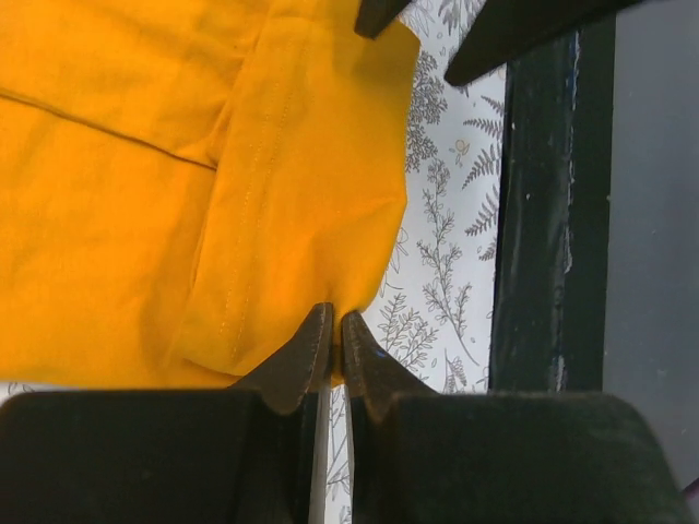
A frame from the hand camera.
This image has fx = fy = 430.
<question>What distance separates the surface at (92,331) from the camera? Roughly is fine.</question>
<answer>about 17 centimetres</answer>
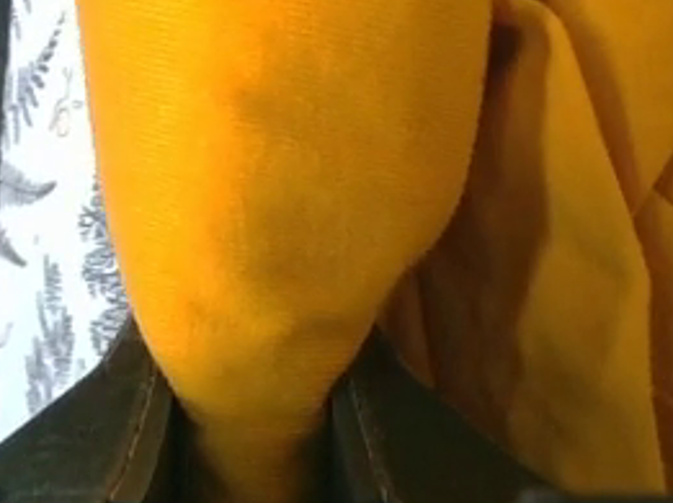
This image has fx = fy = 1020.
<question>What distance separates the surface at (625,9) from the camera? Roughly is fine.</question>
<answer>about 12 centimetres</answer>
